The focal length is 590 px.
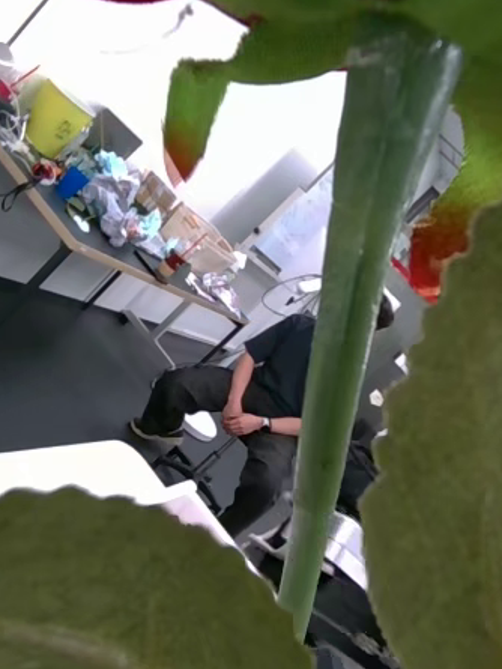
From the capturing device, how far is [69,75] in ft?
7.377

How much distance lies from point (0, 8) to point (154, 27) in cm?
67.7

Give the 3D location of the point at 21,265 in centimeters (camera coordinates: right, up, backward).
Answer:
(-109.8, 32.9, -287.2)

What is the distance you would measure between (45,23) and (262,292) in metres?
2.424

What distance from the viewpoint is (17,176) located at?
5.980 ft

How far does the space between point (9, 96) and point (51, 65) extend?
206mm

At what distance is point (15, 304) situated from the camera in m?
1.848

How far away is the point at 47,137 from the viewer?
218.2cm

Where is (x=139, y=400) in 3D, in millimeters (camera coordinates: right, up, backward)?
(-599, -359, -3165)

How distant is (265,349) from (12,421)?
1.048 meters

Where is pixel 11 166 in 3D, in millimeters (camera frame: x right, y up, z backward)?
(-726, 509, -1828)

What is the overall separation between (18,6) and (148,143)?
3.067ft

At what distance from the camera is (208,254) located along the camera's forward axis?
287.0 cm

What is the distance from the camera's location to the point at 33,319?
2905mm

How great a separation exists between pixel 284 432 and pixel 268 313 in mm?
1797

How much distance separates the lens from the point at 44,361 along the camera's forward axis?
2668 mm

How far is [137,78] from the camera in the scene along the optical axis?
97.98 inches

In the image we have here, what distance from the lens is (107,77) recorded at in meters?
2.377

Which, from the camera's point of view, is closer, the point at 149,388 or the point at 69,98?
the point at 69,98
